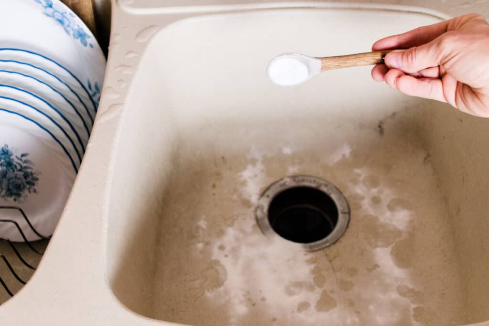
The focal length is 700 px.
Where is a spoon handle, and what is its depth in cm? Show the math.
Location: (353, 60)
Opposite edges: (321, 64), (391, 50)
Apparent span = √((391 − 321)² + (64 − 50)²) = 71 px
Physical span ≈ 6.8 cm
Depth = focal length × physical span ÷ apparent span = 700 × 6.8 ÷ 71 = 67.0 cm
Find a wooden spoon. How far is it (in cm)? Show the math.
Location: (314, 65)
Opposite edges: (267, 72), (390, 51)
Apparent span = √((390 − 267)² + (72 − 51)²) = 125 px
Physical span ≈ 11.9 cm
Depth = focal length × physical span ÷ apparent span = 700 × 11.9 ÷ 125 = 66.6 cm
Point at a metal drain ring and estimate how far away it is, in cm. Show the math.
Location: (309, 184)
Opposite edges: (259, 200), (348, 216)
Apparent span = √((348 − 259)² + (216 − 200)²) = 90 px
Physical span ≈ 11.0 cm
Depth = focal length × physical span ÷ apparent span = 700 × 11.0 ÷ 90 = 85.6 cm
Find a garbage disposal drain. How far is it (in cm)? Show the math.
Location: (303, 211)
Opposite edges: (258, 205), (349, 219)
Apparent span = √((349 − 258)² + (219 − 205)²) = 92 px
Physical span ≈ 11.4 cm
Depth = focal length × physical span ÷ apparent span = 700 × 11.4 ÷ 92 = 86.7 cm
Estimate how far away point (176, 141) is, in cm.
85.8
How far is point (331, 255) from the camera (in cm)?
80.2
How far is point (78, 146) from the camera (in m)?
0.783
